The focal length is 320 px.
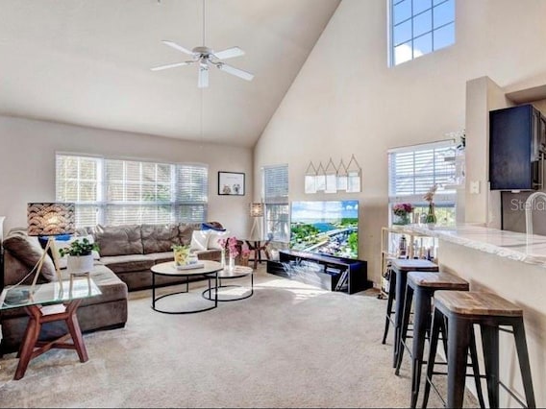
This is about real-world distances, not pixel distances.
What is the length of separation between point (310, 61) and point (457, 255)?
14.8 feet

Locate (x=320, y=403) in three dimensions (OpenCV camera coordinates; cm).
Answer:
(30, 124, 202)

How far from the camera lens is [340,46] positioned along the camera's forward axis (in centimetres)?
520

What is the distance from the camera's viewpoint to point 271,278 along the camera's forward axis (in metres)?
5.32

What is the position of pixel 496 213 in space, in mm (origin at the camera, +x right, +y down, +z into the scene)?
(2092, 86, 3033)

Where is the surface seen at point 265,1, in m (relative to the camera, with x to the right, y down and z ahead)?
(-0.10, -2.80, 4.47)

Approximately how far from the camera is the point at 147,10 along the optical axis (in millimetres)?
3918

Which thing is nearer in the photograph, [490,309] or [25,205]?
[490,309]

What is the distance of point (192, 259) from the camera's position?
411 centimetres

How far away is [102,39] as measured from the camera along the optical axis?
4.08m

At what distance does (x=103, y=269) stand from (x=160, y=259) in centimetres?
105

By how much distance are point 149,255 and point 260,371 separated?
3257 millimetres

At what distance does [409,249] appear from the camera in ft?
13.2

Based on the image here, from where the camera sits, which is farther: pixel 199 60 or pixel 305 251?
pixel 305 251

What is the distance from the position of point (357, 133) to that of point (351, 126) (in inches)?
6.9

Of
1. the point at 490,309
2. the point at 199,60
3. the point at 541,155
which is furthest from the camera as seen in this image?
the point at 199,60

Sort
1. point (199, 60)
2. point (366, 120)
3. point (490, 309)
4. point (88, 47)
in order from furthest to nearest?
point (366, 120), point (88, 47), point (199, 60), point (490, 309)

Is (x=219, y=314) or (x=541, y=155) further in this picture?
(x=219, y=314)

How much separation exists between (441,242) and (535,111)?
136 cm

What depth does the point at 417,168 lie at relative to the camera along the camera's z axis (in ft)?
14.2

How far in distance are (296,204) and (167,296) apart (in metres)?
2.68

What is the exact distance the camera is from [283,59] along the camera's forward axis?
5496 millimetres

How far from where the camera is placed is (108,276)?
362cm
